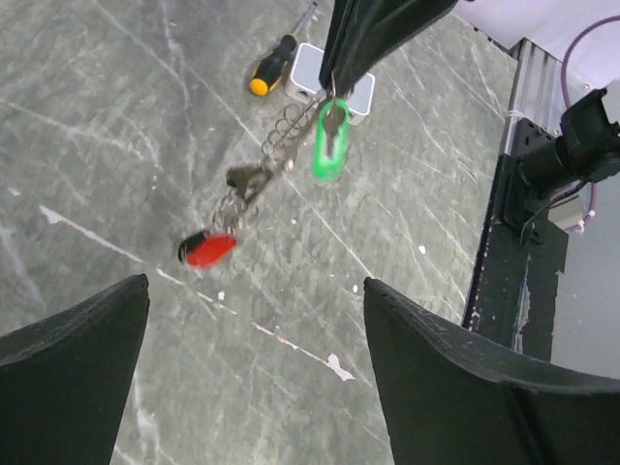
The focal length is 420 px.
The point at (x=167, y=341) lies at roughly 35cm from the camera.
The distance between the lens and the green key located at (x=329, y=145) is 24cm.
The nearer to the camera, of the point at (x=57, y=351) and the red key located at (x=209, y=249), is the point at (x=57, y=351).
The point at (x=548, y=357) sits 52cm from the camera.
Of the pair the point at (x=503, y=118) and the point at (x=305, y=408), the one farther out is the point at (x=503, y=118).
